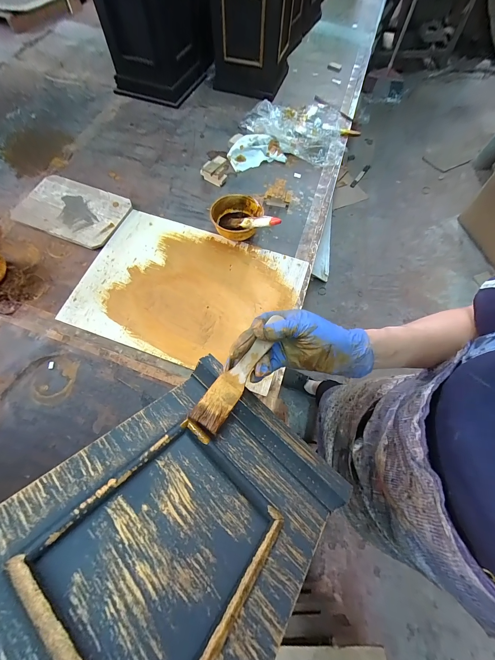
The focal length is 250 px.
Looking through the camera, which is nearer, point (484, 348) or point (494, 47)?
point (484, 348)

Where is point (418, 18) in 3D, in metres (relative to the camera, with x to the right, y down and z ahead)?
(0.878, -1.598, 1.307)

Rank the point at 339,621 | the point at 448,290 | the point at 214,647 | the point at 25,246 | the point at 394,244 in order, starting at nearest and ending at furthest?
the point at 214,647, the point at 25,246, the point at 339,621, the point at 448,290, the point at 394,244

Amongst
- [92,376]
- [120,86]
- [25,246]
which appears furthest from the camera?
[120,86]

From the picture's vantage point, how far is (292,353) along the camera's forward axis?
293mm

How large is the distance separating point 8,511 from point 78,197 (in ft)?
2.22

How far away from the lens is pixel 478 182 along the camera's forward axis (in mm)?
1458

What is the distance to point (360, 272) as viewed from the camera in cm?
142.8

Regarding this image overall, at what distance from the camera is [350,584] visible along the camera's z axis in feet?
3.02

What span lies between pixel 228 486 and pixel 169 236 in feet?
1.74

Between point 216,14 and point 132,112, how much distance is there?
34.5 cm

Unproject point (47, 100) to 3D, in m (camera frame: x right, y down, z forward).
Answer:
(-0.604, -0.690, 0.767)

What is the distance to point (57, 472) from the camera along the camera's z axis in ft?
0.60

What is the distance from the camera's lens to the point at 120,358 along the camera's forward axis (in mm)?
481

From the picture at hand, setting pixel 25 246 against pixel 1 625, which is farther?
pixel 25 246

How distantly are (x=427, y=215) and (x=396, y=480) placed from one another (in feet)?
5.58

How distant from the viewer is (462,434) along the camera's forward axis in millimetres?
204

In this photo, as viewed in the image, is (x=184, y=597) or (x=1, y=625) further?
(x=184, y=597)

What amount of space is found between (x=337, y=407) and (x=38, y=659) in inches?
24.64

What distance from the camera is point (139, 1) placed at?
612 millimetres

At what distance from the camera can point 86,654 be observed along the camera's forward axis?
0.14 metres

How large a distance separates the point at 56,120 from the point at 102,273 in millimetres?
584

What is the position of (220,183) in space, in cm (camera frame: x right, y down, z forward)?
(-7.0, -37.3, 64.9)
